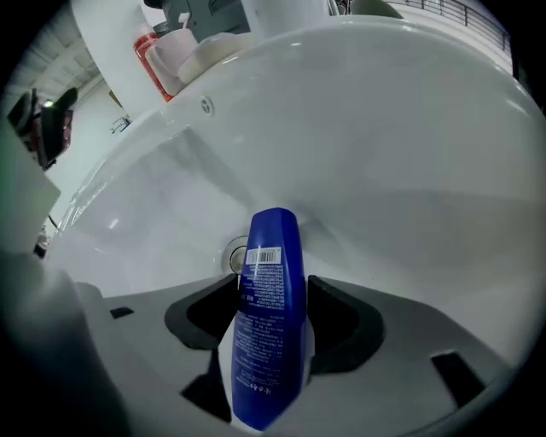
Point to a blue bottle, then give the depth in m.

column 268, row 281, 0.083 m

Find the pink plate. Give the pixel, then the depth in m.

not in frame

